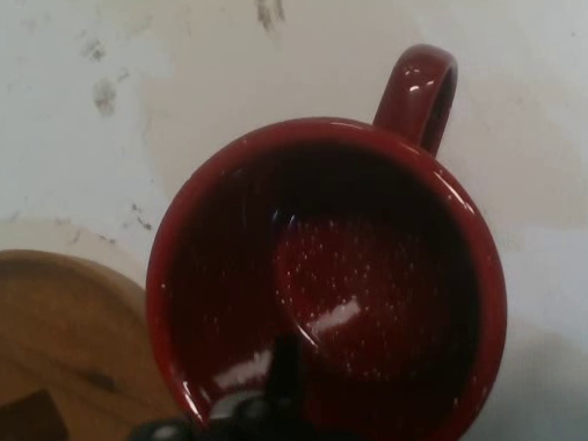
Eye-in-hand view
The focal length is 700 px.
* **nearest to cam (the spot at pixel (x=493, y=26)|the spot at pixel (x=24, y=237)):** The spot at pixel (x=493, y=26).
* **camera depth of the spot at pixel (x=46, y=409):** 297 millimeters.
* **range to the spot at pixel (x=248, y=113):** 286 millimeters.
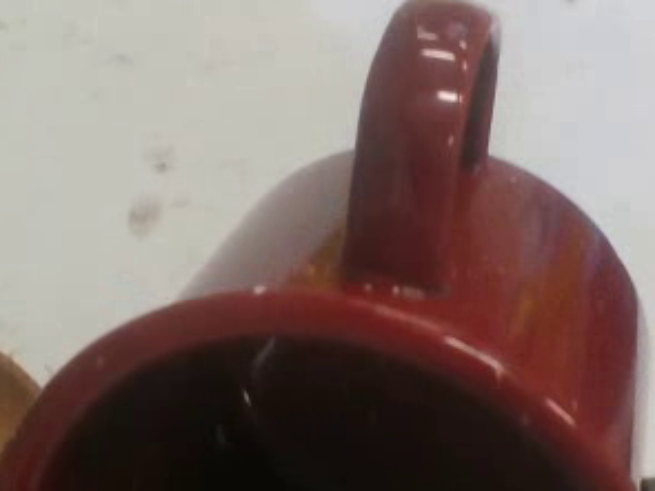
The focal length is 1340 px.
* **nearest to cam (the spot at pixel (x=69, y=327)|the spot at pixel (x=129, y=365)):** The spot at pixel (x=129, y=365).
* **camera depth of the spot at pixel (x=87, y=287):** 440 millimeters.
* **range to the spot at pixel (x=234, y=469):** 229 millimeters.
